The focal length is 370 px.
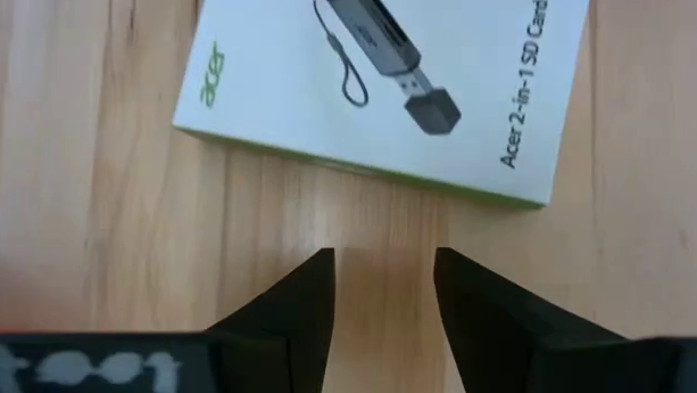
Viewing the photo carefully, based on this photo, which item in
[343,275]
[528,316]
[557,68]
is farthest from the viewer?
[343,275]

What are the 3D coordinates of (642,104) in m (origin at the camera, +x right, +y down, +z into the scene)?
(0.089, -0.028, 0.109)

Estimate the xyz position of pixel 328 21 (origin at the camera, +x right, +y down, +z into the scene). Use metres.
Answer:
(-0.006, -0.051, 0.108)

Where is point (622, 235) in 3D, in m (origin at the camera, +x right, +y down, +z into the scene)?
(0.081, 0.011, 0.106)

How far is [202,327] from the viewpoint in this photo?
0.126m

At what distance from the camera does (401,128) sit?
102 millimetres

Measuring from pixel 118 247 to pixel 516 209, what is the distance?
0.138 m

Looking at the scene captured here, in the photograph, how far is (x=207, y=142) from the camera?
132mm

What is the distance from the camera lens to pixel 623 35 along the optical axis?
0.112m

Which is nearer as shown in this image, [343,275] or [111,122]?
[343,275]

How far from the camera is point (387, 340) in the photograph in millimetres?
114

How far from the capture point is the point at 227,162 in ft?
0.426

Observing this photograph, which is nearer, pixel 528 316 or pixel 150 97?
pixel 528 316

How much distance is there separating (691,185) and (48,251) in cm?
21.7

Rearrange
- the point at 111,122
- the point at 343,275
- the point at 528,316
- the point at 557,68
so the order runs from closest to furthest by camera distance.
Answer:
the point at 528,316, the point at 557,68, the point at 343,275, the point at 111,122

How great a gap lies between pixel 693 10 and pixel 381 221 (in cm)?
11.4

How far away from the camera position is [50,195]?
141 mm

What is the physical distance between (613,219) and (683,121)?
0.117ft

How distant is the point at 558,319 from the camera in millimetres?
63

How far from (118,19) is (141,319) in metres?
0.114

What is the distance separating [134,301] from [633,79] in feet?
0.590

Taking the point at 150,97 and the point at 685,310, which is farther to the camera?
the point at 150,97

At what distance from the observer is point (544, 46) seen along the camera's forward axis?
9.9 centimetres
